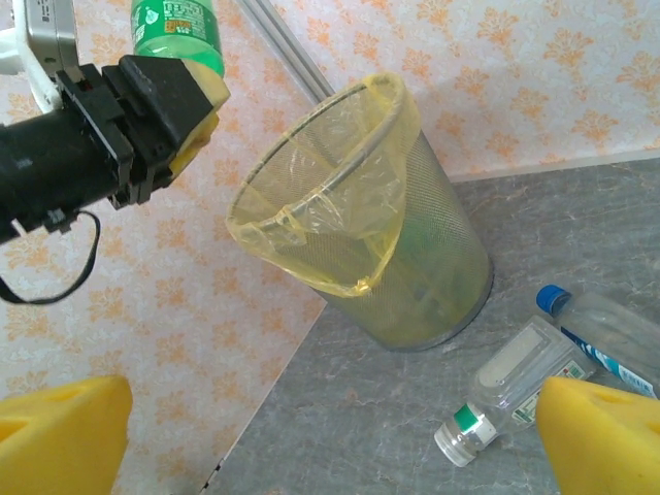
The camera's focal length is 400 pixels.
Input: Would a gripper entering from the left border of the photo reach the blue cap @ (551, 298) sooner than one entering from the right border?
Output: no
Input: With pixel x increasing to the right, is the blue cap @ (551, 298)'s x-coordinate minus the image centre's x negative or positive?
Output: positive
